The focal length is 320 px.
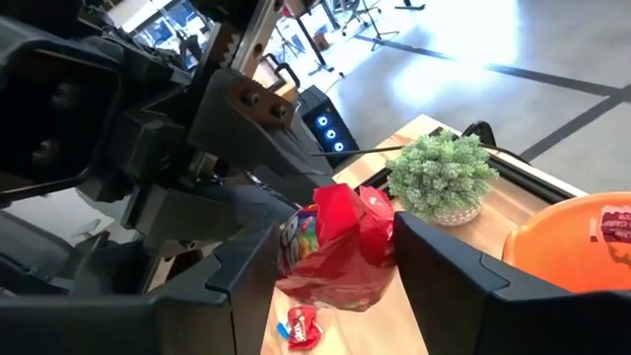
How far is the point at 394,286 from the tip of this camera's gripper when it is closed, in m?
0.42

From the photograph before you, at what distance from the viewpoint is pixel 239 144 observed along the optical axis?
0.12 m

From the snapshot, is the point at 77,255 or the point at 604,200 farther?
the point at 77,255

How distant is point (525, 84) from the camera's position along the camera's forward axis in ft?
6.55

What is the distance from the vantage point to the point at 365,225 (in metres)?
0.10

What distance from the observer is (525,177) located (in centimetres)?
48.6

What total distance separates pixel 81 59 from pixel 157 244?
0.07 meters

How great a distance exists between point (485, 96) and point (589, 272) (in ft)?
6.90

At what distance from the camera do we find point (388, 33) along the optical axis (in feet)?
13.33

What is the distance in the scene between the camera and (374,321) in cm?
46.2

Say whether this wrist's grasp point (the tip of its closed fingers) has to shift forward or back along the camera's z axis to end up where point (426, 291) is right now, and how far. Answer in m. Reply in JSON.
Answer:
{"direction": "back", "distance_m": 0.027}

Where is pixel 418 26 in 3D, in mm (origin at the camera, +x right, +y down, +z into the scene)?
(1224, -1739, 3737)

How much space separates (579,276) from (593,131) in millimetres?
1582

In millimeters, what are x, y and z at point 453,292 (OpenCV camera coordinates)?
(30, 26, 70)

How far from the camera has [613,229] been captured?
296mm

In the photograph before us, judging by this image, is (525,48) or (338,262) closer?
(338,262)

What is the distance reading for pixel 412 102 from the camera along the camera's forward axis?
2.58 metres

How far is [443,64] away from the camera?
276.4 cm

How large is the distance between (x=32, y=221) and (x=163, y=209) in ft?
10.60

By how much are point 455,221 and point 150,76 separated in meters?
0.46

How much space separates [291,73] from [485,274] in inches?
74.53

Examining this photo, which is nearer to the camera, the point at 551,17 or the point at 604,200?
the point at 604,200

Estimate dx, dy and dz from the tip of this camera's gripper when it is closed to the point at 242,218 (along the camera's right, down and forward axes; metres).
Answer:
(-0.038, -0.002, 0.015)

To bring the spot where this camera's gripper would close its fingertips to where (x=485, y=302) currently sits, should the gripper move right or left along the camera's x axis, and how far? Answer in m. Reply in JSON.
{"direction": "right", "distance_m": 0.021}

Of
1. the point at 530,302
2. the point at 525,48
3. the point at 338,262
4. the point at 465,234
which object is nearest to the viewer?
the point at 530,302

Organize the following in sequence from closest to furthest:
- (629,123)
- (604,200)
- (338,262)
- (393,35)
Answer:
(338,262) → (604,200) → (629,123) → (393,35)

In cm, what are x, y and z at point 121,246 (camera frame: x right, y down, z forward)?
(-8.8, 3.3, 14.6)
